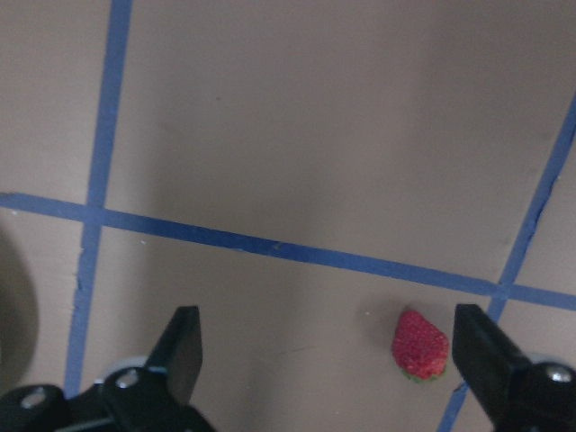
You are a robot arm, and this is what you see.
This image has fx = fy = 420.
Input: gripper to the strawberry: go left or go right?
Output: Right.
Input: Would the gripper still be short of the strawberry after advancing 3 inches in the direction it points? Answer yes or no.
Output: No.
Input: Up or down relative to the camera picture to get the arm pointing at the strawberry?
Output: Down.
